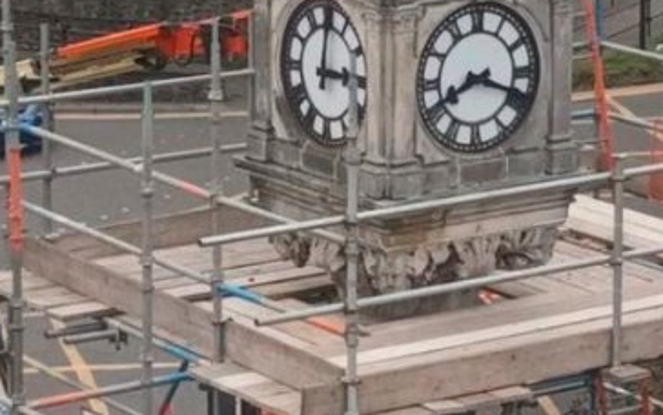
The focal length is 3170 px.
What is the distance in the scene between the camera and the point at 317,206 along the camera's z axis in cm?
1918

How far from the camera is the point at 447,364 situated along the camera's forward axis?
18.1 metres

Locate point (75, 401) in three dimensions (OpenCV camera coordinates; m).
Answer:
(-1.81, 1.37, 22.52)

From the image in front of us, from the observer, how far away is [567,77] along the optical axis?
19339 millimetres

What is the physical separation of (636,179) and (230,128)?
74.7 feet

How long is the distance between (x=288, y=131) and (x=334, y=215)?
76 cm

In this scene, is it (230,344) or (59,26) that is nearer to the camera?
(230,344)

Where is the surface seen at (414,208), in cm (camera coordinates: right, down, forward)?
(48, 1, 1831)

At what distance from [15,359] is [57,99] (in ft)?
9.10

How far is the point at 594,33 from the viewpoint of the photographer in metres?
20.9

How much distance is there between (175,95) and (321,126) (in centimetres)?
3051

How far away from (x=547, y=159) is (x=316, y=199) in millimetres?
1437

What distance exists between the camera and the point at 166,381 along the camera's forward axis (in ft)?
68.7

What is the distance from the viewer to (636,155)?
2554cm

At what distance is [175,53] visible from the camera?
25382mm

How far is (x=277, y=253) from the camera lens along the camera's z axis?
66.8 ft

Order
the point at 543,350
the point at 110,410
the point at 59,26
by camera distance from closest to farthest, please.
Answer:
the point at 543,350 → the point at 110,410 → the point at 59,26

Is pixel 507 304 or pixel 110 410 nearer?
pixel 507 304

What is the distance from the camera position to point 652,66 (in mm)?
50656

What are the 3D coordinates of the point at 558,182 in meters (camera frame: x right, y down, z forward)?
(1.37, -0.15, 19.08)

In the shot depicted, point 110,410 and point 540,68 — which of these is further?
point 110,410

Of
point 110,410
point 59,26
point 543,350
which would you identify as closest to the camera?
point 543,350

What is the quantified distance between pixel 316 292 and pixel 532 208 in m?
1.60
